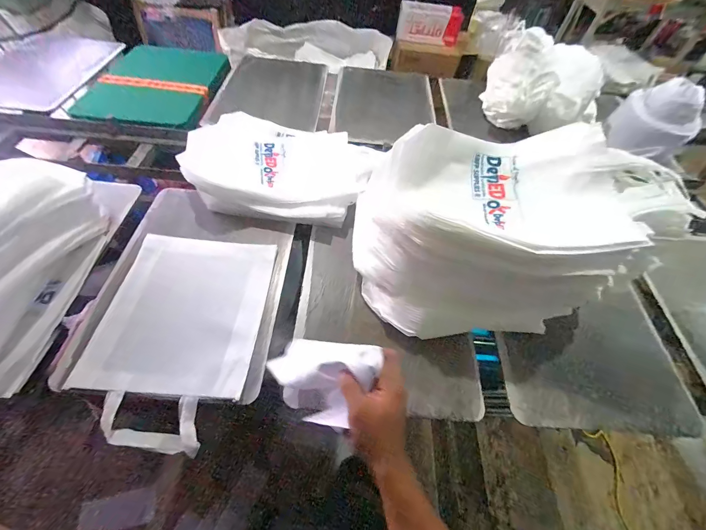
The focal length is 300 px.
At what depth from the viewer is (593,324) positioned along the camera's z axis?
69.5 centimetres

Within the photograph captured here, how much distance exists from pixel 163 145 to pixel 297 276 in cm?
78.3

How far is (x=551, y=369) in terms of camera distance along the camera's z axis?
0.667 meters

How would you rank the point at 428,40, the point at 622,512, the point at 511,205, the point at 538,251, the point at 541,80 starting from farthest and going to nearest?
1. the point at 428,40
2. the point at 622,512
3. the point at 541,80
4. the point at 511,205
5. the point at 538,251

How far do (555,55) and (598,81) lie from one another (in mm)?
163

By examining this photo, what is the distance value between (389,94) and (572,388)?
126.9 cm

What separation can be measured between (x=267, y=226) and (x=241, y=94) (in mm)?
888

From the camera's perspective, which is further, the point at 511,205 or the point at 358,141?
the point at 358,141

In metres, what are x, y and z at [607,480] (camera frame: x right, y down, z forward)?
(1.086, 0.919, 1.278)

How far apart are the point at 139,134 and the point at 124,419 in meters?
0.947

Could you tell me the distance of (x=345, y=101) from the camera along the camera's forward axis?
1.267m

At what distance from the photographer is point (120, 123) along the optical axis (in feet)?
3.271

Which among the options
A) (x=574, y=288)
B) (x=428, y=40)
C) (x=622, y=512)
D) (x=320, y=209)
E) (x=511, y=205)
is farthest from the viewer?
(x=428, y=40)

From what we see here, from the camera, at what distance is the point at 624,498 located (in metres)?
1.248

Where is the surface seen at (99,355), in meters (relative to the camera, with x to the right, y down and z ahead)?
(-0.530, 0.189, 0.626)

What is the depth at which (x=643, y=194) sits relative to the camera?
0.548 meters

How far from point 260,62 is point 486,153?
123.0 centimetres

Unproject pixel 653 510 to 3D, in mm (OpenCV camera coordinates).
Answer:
(1215, 992, 1209)

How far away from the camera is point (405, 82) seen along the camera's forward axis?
1364mm

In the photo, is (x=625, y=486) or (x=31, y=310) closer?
(x=31, y=310)

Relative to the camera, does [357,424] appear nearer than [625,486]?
Yes

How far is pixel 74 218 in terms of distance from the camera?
726 mm

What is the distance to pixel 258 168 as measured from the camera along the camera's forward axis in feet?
2.913
